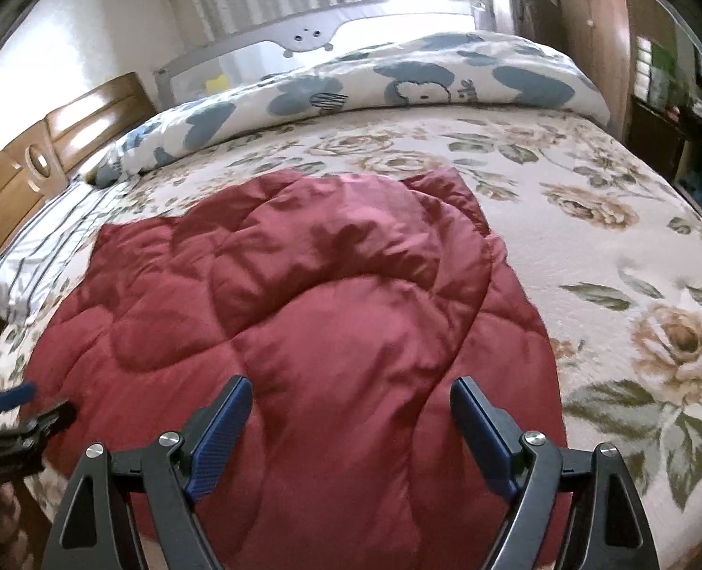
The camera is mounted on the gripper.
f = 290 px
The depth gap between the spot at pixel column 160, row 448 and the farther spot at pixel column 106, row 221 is 0.544 m.
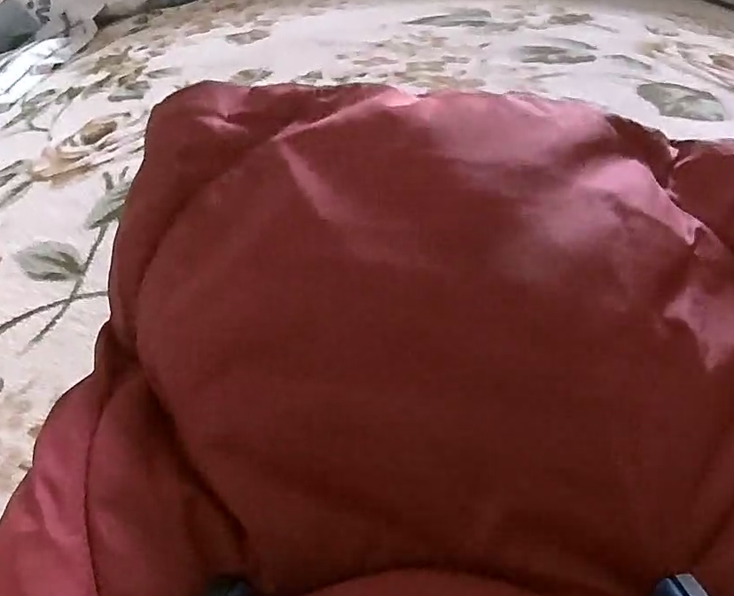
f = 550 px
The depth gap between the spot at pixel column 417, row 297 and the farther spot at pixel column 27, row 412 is 0.164 m.
